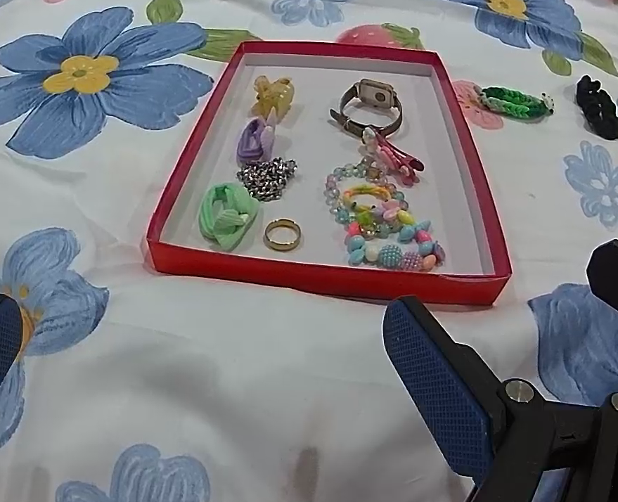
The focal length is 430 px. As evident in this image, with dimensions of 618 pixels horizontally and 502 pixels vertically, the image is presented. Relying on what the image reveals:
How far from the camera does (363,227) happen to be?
11.12 inches

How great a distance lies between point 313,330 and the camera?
212 millimetres

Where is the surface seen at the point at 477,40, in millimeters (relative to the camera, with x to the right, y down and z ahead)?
(225, -245, 470)

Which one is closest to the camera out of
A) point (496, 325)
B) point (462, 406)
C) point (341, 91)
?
point (462, 406)

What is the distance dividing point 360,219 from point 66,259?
181 mm

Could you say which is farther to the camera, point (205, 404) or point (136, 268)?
point (136, 268)

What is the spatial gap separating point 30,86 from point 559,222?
1.678 feet

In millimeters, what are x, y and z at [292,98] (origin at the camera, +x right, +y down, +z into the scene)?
(-12, -136, 375)

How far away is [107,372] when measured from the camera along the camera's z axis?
180 millimetres

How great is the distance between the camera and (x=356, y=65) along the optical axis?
16.70 inches

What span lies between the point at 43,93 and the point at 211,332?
1.079ft

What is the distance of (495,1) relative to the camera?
1.770 feet

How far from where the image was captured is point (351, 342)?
209 mm

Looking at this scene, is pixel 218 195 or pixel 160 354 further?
pixel 218 195

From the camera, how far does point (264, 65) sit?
42.4cm

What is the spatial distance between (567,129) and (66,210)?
466 mm

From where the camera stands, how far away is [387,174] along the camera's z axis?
324 millimetres

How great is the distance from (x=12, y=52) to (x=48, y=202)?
28.5 centimetres

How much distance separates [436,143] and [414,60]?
12.3 centimetres

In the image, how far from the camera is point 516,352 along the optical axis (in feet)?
0.674

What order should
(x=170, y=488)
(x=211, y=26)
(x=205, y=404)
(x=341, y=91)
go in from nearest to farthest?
(x=170, y=488) < (x=205, y=404) < (x=341, y=91) < (x=211, y=26)

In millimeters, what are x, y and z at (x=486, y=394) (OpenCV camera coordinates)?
(37, 30, 80)
